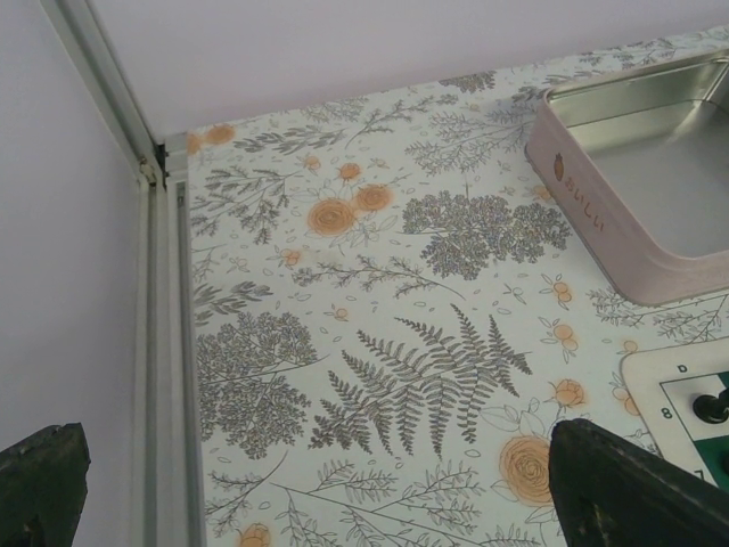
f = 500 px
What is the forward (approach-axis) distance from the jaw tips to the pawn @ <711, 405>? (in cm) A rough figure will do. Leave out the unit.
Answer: 16
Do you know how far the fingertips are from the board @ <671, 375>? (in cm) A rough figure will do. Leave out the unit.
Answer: 32
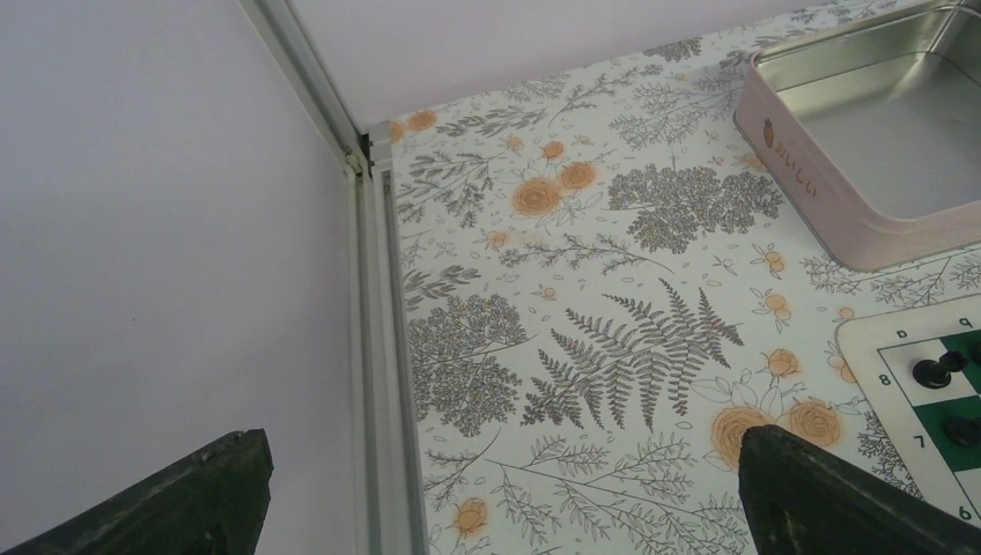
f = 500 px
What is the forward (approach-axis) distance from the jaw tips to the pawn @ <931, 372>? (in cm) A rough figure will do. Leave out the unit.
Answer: 17
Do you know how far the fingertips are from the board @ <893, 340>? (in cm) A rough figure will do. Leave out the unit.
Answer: 33
